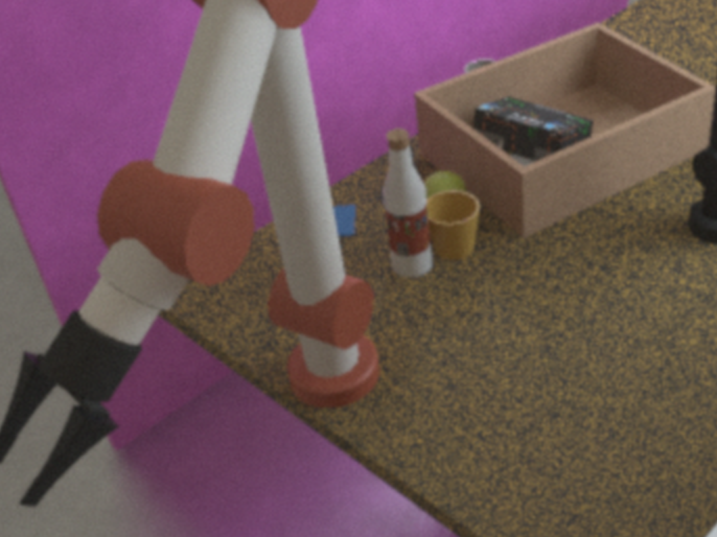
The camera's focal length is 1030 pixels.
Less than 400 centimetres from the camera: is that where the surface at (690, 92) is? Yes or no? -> yes
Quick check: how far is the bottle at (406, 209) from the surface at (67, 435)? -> roughly 66 centimetres
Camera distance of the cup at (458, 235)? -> roughly 151 centimetres
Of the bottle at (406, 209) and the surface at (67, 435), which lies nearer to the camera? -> the surface at (67, 435)
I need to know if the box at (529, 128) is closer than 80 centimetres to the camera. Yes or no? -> no
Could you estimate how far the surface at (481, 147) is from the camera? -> roughly 157 centimetres
